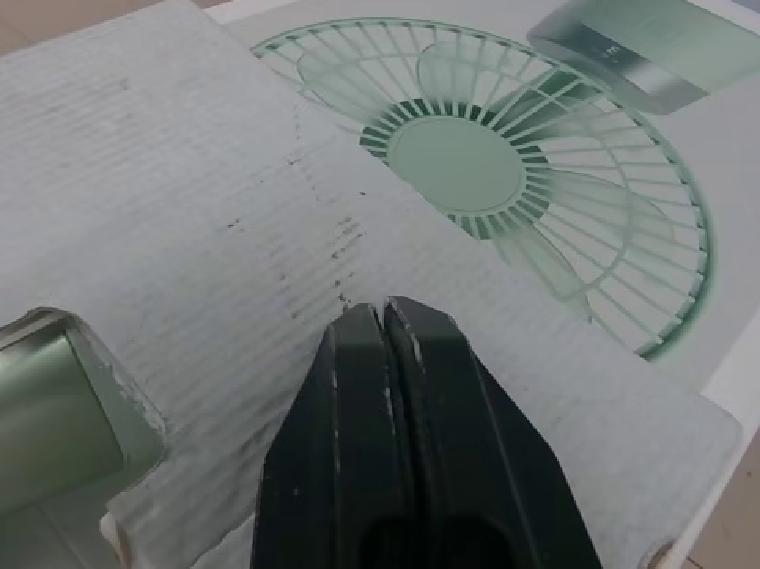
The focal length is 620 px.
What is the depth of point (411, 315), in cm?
9.5
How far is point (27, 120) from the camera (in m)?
0.12
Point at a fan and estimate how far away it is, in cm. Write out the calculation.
Location: (520, 146)
Edge pixels: (348, 20), (705, 285)
Span in pixels = √((705 - 348)² + (285 - 20)²) = 445 px
True span ≈ 10.7 cm
Distance from the camera = focal length × true span / span in pixels = 620 × 10.7 / 445 = 14.9 cm
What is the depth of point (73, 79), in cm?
13.2
